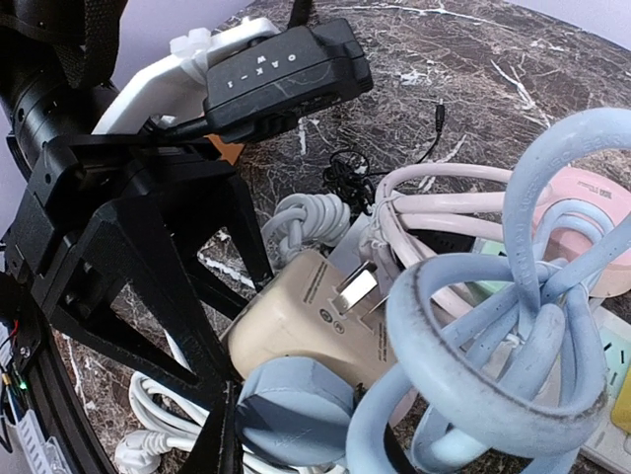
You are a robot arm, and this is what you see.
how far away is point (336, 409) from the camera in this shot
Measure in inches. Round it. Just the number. 3
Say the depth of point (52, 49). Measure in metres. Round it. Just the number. 0.11
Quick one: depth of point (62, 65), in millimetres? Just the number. 107
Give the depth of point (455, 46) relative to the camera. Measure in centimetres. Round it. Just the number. 31
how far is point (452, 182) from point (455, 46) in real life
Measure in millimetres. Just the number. 194
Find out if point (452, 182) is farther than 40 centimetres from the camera No.
